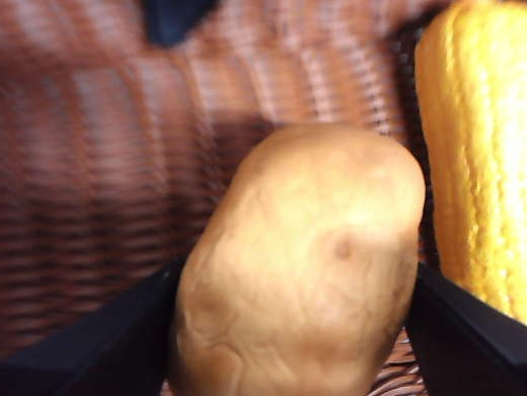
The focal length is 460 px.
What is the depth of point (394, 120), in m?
0.191
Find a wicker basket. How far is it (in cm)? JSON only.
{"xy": [104, 140], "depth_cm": 17.1}
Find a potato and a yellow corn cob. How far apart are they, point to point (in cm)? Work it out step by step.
Potato: at (300, 270), depth ≈ 9.3 cm
Yellow corn cob: at (484, 57), depth ≈ 16.5 cm
Gap across the image ≈ 9.1 cm
Depth gap = 16.5 − 9.3 = 7.2 cm
Distance = √(gap across the image² + depth gap²) = √(9.1² + 7.2²) = 11.6 cm
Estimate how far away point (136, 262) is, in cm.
16.6
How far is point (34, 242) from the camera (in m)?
0.162
